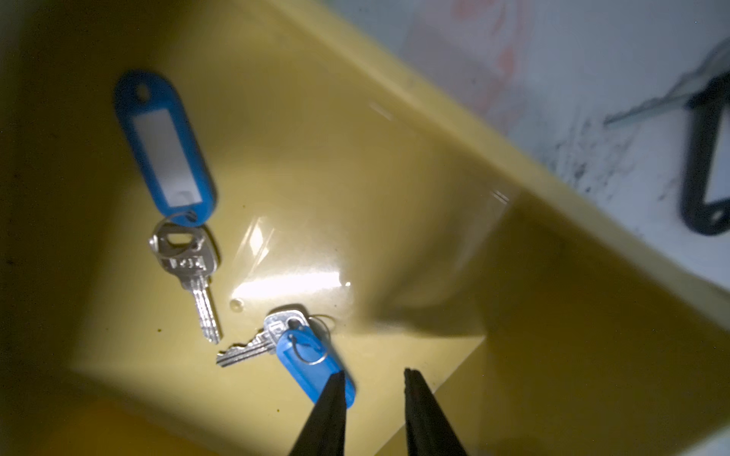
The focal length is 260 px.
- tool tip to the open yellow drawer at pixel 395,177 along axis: 28 mm
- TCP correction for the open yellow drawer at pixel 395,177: right: 9 mm, up: 64 mm
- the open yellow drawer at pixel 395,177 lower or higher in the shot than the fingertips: higher
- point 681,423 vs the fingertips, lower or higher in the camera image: lower
